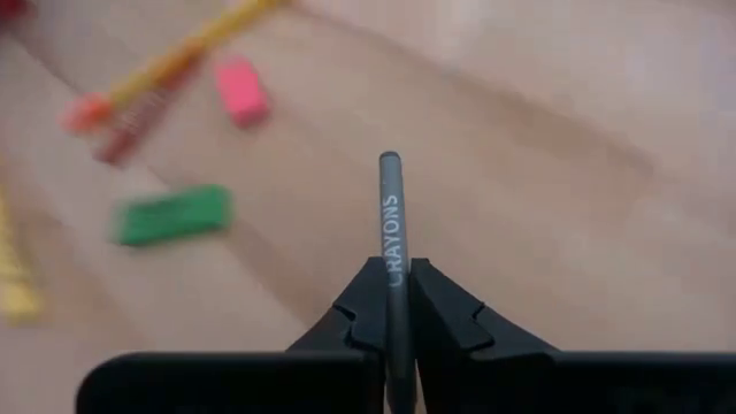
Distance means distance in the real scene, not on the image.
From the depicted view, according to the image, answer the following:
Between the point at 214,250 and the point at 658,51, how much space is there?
225 millimetres

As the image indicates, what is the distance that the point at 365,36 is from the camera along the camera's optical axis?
0.212 m

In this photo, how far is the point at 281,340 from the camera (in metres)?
0.133

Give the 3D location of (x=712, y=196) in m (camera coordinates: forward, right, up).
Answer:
(0.138, 0.130, 0.005)

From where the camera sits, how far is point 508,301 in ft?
0.423

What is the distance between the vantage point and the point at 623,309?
12.2cm

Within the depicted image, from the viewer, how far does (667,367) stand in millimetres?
35

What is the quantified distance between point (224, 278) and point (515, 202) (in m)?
0.120

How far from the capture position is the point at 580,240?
0.447 ft

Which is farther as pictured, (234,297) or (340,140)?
(340,140)

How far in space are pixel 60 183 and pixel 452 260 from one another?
0.197m

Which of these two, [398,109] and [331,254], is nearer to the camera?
[331,254]

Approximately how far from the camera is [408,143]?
0.557ft

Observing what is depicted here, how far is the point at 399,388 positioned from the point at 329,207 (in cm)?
8.8

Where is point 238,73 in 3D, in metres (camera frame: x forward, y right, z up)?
(0.205, -0.070, 0.076)

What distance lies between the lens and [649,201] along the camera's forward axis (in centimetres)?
14.0

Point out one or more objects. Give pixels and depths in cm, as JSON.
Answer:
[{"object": "lettered wrapper", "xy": [392, 267], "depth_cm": 10.2}, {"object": "green eraser", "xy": [173, 215], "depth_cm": 16.2}, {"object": "grey crayon", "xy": [391, 219], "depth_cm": 11.2}, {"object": "orange pencil", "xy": [189, 52], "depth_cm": 22.5}, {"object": "pink eraser", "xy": [240, 93], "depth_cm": 19.5}]

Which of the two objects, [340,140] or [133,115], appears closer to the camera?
[340,140]
